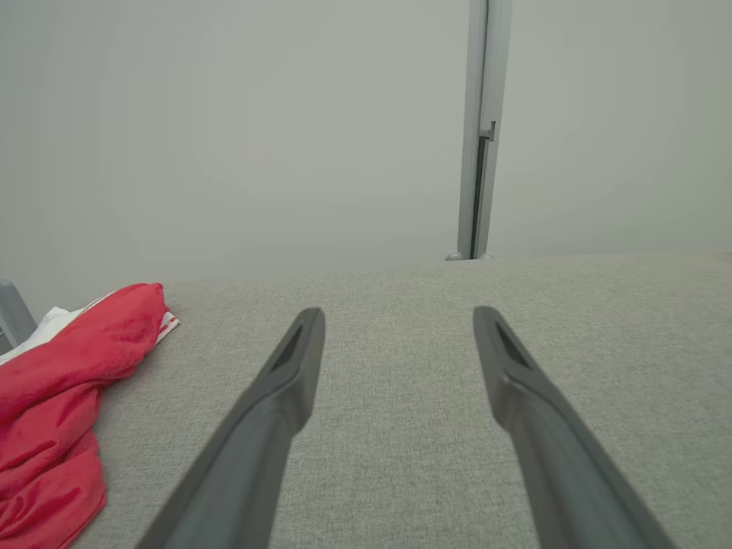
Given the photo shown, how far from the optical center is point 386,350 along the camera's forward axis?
0.299 meters

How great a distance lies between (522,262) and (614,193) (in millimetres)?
456

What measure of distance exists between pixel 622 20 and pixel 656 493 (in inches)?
29.69

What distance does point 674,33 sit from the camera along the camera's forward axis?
59.4 centimetres

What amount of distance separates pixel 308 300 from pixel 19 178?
0.701 meters

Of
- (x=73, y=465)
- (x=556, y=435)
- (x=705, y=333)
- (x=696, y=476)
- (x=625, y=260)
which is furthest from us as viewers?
(x=625, y=260)

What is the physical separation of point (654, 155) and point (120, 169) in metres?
1.034

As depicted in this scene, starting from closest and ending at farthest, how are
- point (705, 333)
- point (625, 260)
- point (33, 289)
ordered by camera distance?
1. point (705, 333)
2. point (625, 260)
3. point (33, 289)

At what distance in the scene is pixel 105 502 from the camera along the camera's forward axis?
20.8cm

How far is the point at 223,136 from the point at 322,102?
18.8cm

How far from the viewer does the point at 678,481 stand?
0.177 metres

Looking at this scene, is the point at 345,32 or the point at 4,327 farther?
the point at 4,327

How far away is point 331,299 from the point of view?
1.286ft

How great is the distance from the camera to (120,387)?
0.967 feet

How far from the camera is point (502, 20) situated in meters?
0.610

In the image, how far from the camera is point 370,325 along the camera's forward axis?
33.7cm

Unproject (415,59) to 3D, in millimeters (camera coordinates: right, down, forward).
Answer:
(87, -374, 647)

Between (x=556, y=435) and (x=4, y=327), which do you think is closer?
(x=556, y=435)

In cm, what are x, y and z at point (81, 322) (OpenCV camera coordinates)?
(-24.0, 4.1, 33.2)

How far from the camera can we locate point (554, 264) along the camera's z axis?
434 millimetres

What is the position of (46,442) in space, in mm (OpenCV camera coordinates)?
(-181, 96, 218)

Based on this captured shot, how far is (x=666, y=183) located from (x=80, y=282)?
1.256 m
